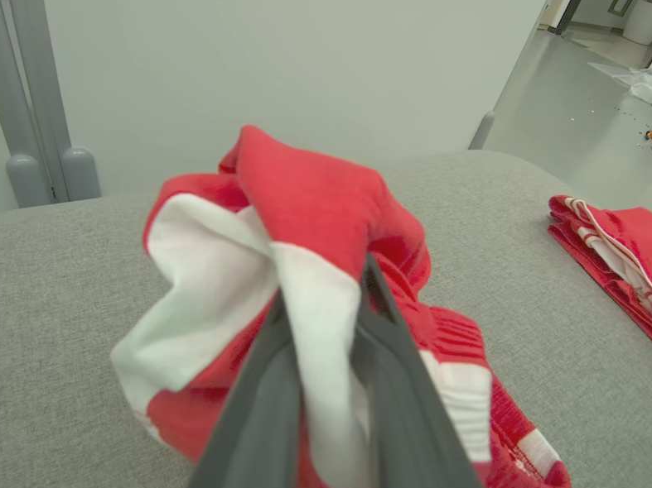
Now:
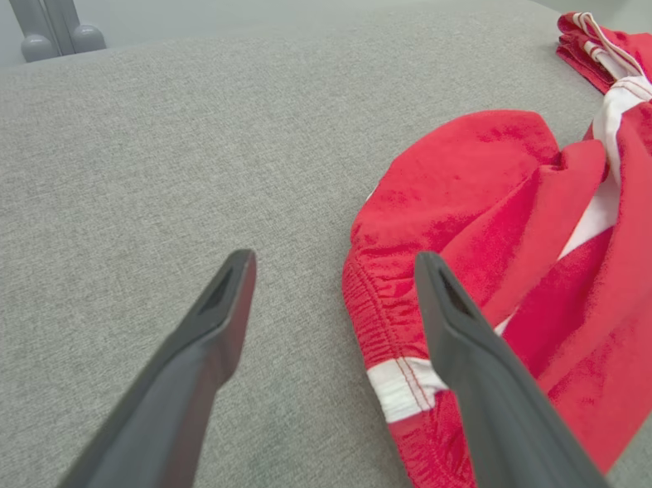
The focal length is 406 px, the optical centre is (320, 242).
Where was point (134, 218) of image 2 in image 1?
[27, 484]
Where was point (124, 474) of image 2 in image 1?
out of view
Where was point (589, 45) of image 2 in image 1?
[583, 231]
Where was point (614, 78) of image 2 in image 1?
[610, 269]
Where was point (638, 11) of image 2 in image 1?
[621, 145]
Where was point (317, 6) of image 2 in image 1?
[314, 138]
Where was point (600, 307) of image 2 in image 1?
out of view
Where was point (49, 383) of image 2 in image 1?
out of view
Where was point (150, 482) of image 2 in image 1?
out of view
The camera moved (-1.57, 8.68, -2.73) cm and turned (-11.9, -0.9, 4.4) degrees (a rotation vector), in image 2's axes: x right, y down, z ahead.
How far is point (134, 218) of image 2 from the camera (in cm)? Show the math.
In image 1: (27, 484)
Lens distortion: too large to triangulate
Depth by eye ≈ 21.0 cm
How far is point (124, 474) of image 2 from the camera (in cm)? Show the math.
In image 1: out of view, so can't triangulate
Depth by eye ≈ 5.7 cm
